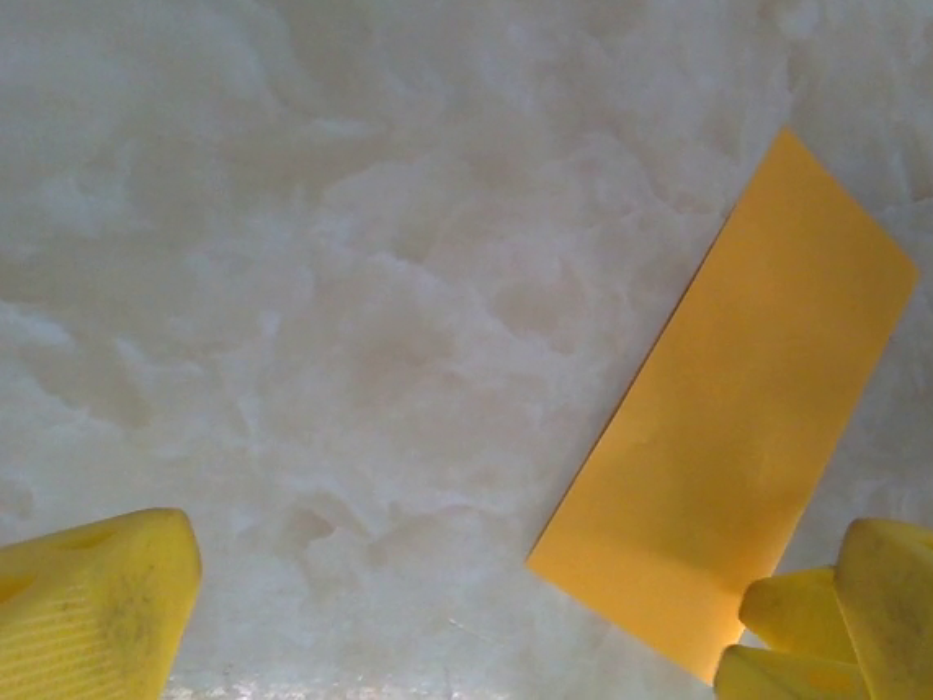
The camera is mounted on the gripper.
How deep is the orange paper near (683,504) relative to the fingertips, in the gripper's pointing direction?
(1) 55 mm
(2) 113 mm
2

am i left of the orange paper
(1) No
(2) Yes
2

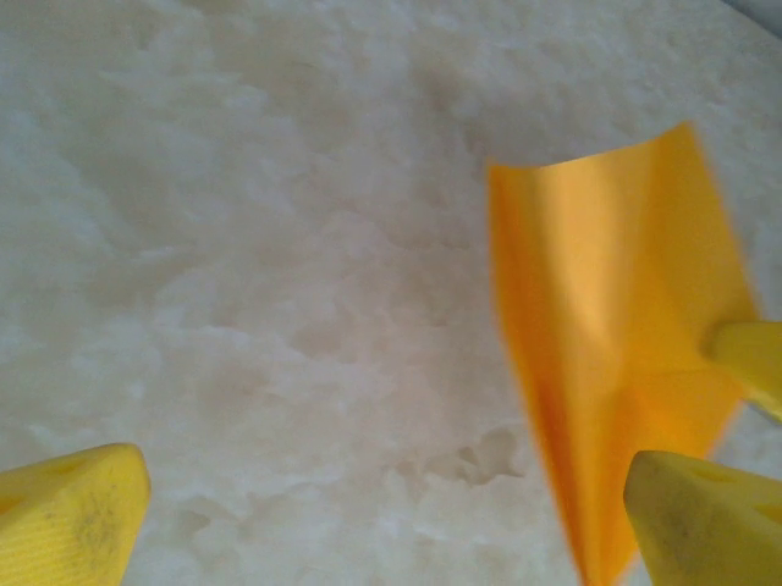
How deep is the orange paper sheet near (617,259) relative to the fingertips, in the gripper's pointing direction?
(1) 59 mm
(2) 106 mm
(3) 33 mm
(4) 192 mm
2

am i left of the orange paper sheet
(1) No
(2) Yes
2

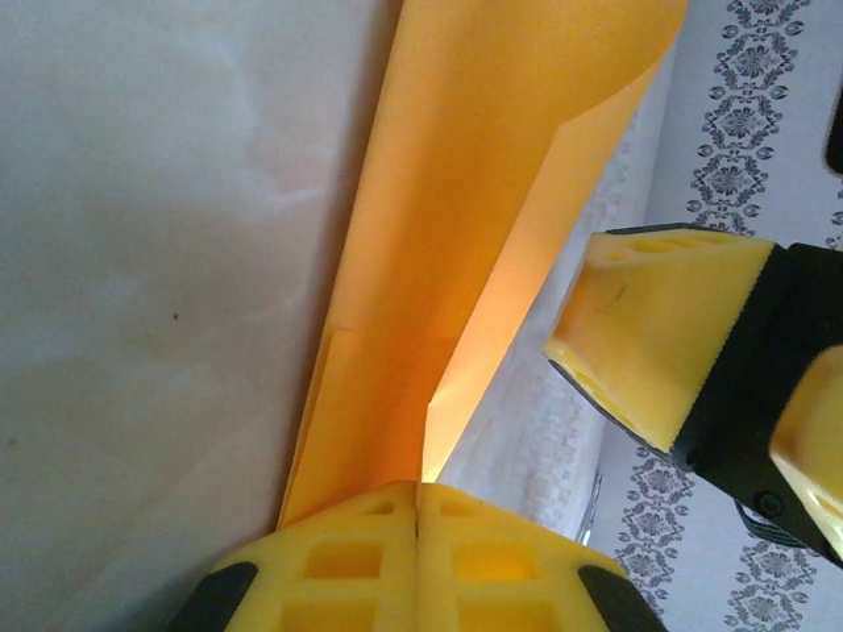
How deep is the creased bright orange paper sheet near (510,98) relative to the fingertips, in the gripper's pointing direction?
12 mm.

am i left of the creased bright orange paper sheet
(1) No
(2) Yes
2

